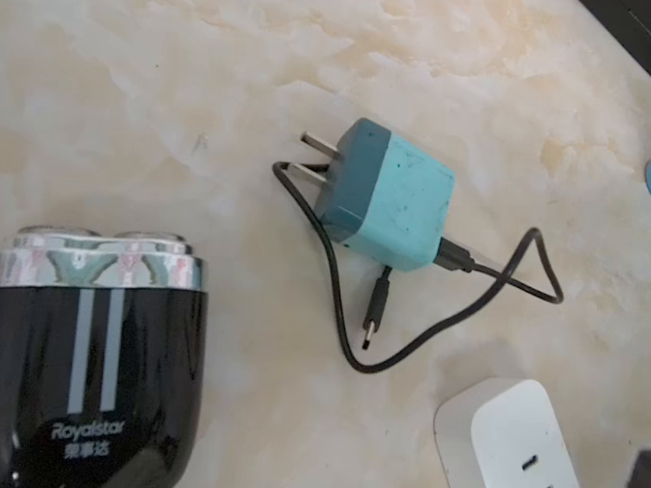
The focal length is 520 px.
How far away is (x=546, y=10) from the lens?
0.287 metres

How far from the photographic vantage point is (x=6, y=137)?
17.8cm

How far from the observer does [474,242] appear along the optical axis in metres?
0.233

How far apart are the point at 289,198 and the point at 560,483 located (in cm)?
14.3

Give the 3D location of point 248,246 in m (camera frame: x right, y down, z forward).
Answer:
(-0.026, 0.000, 0.197)

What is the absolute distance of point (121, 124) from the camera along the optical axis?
0.190m

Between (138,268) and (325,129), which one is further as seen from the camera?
(325,129)

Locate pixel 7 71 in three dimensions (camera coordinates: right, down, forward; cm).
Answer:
(-10.1, -5.3, 18.1)

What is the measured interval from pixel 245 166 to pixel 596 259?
18.4 centimetres

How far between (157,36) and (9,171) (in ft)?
0.217

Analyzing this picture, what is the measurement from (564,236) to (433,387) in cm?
10.6

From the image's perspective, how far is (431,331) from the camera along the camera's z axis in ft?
0.704

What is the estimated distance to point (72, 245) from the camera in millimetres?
148

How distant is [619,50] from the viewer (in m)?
0.305

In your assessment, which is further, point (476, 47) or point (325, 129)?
point (476, 47)

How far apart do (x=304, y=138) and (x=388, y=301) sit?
70 mm

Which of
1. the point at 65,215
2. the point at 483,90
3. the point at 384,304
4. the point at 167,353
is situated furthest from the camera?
the point at 483,90

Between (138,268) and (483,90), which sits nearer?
(138,268)

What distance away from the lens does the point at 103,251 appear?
0.150 m

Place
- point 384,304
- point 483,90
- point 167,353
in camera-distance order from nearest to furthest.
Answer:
point 167,353
point 384,304
point 483,90

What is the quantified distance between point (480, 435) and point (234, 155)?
0.130 m

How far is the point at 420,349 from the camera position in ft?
0.698

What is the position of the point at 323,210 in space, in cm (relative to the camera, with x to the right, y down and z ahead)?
(0.0, -1.2, 18.8)
